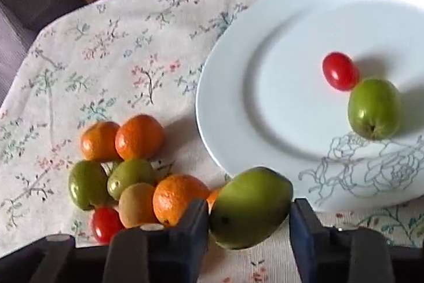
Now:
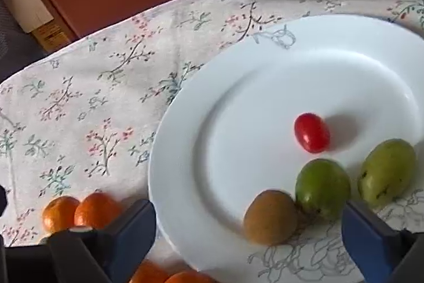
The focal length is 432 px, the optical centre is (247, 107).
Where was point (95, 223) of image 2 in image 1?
[138, 146]
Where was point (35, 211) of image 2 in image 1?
[72, 141]
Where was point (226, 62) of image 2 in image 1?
[279, 0]
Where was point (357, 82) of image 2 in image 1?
[410, 20]
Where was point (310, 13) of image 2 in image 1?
out of view
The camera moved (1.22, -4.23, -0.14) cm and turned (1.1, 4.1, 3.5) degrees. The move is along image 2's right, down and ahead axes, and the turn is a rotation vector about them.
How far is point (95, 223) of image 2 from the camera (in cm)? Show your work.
Match in image 1: (138, 146)
Lens distortion: too large to triangulate
Depth by eye ≈ 25.6 cm
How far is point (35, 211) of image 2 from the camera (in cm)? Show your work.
Match in image 1: (72, 141)
Lens distortion: too large to triangulate
Depth by eye ≈ 31.6 cm
